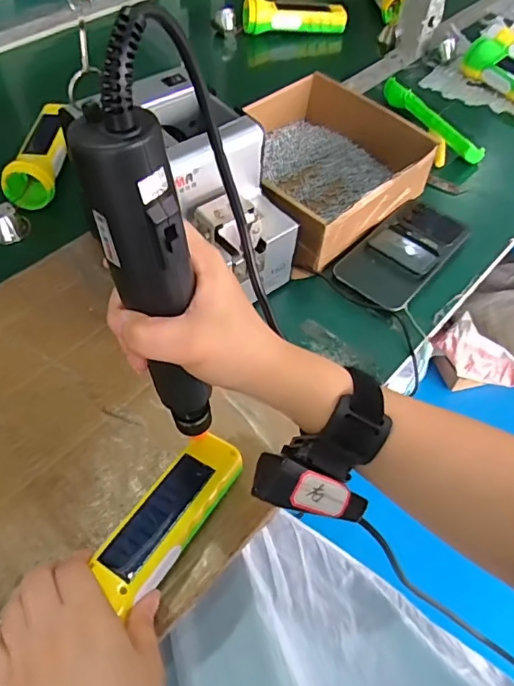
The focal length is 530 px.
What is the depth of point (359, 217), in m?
0.557
